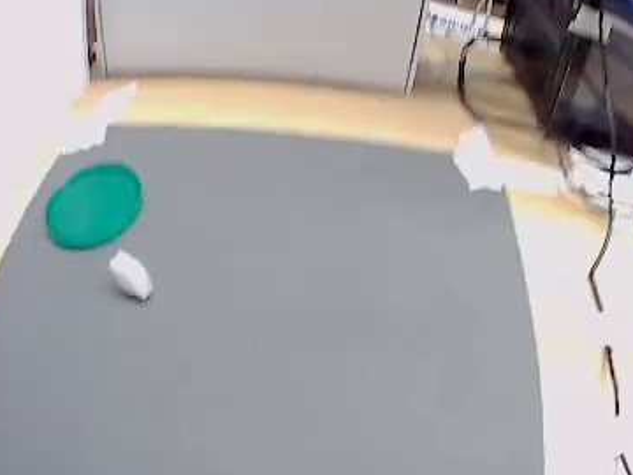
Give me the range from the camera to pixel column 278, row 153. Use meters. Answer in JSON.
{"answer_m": 0.397}
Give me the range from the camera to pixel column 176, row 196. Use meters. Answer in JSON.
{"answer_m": 0.358}
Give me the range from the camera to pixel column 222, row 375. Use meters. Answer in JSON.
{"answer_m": 0.268}
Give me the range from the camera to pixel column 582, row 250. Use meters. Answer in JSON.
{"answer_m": 0.348}
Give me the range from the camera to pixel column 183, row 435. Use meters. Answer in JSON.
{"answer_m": 0.241}
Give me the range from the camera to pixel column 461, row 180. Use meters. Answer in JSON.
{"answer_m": 0.390}
